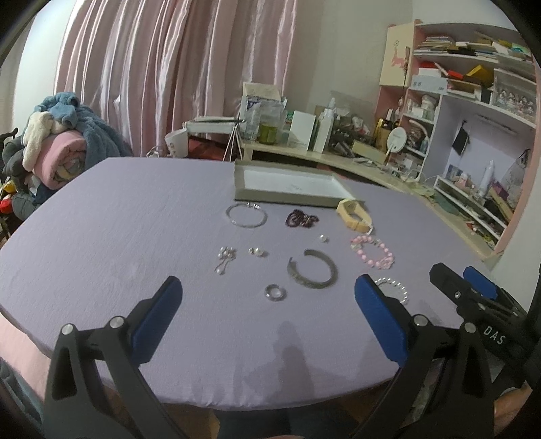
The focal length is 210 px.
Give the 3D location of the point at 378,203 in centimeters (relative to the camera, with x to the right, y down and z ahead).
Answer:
(30.8, -4.8, 52.9)

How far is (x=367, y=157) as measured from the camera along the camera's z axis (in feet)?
3.559

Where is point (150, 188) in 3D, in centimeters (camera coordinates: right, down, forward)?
(-25.4, -6.9, 38.7)

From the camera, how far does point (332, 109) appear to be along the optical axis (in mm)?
1069

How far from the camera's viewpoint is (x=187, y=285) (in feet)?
0.704

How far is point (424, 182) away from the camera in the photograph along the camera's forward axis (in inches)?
35.03

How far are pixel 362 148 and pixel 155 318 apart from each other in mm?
1248

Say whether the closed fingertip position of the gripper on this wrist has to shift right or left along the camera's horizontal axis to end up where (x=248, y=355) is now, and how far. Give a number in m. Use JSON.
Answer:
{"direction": "left", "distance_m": 0.019}

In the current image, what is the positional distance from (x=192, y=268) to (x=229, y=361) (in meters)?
0.124

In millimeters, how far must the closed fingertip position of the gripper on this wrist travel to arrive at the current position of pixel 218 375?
107

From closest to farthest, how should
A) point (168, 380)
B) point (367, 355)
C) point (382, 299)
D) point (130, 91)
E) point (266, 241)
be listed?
1. point (382, 299)
2. point (168, 380)
3. point (367, 355)
4. point (266, 241)
5. point (130, 91)

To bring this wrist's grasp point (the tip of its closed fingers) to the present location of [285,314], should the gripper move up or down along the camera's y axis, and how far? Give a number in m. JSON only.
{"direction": "down", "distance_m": 0.066}

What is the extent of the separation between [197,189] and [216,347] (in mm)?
327

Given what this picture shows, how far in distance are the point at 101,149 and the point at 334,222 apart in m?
1.053

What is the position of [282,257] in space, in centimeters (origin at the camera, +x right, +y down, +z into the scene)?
(1.7, 5.1, 28.3)

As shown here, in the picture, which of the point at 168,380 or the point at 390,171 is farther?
the point at 390,171

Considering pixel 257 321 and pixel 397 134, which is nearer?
pixel 257 321

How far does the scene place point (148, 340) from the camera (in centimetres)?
6.4

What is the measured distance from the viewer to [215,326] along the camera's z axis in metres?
0.180

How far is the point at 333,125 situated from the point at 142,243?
1.185m

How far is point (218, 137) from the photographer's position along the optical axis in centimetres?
102.0

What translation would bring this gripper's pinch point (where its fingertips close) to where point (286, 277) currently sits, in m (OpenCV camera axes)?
(0.021, 0.036, 0.123)

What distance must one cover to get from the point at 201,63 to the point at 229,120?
519 mm

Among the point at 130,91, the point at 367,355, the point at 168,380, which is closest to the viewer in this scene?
the point at 168,380

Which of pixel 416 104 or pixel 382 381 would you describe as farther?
pixel 416 104

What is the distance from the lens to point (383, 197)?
1.940 ft

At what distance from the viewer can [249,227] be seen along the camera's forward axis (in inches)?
13.05
